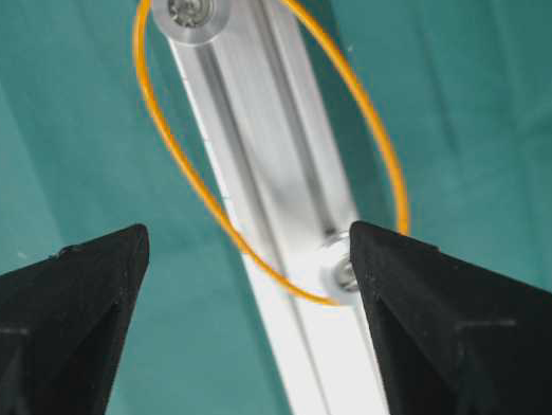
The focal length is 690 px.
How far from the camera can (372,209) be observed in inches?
14.30

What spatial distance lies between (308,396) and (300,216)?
0.325ft

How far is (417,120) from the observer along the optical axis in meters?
0.36

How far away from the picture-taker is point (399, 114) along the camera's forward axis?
0.35 m

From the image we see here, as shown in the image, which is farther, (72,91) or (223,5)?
(72,91)

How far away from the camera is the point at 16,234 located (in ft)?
1.13

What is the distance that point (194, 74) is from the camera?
0.31 meters

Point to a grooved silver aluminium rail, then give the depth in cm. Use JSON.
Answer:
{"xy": [271, 129], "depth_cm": 32.1}

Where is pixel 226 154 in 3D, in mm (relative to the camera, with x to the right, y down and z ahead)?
(-23, -25, 321)

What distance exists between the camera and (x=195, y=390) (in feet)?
1.24

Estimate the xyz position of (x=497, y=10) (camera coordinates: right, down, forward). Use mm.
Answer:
(111, -99, 349)

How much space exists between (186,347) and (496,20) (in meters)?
0.23

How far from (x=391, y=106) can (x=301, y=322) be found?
0.391 feet

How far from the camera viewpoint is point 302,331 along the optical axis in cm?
35.0

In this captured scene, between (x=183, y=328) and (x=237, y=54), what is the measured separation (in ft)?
0.49

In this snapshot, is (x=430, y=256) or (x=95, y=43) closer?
(x=430, y=256)

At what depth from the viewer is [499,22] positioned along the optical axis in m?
0.35

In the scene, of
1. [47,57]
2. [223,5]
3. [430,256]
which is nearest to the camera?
[430,256]
